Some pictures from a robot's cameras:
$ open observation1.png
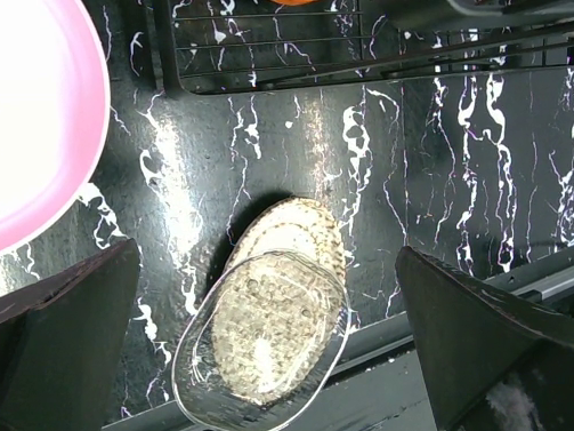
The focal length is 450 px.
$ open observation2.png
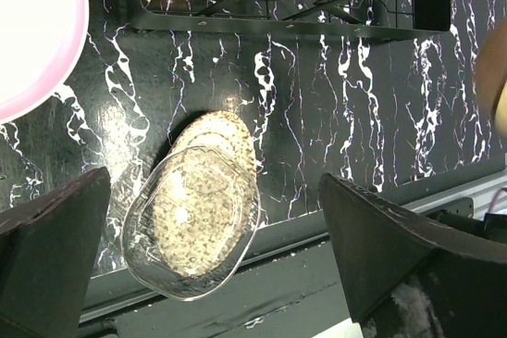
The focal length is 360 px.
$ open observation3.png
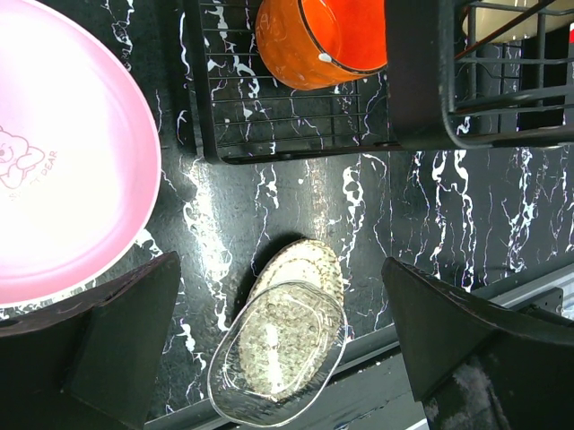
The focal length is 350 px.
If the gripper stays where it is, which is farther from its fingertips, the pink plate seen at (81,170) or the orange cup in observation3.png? pink plate
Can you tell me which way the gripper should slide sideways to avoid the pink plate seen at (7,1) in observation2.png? right
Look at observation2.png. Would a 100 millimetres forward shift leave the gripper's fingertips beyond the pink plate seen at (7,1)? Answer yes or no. no
